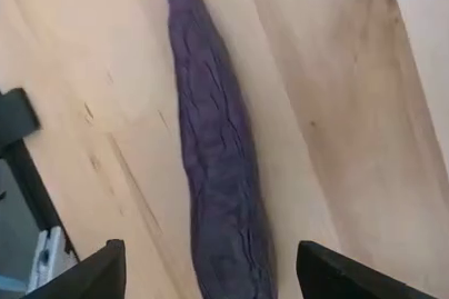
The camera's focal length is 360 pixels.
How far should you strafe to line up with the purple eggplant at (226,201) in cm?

0.8 cm to the right

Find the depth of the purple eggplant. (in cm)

15.6 cm

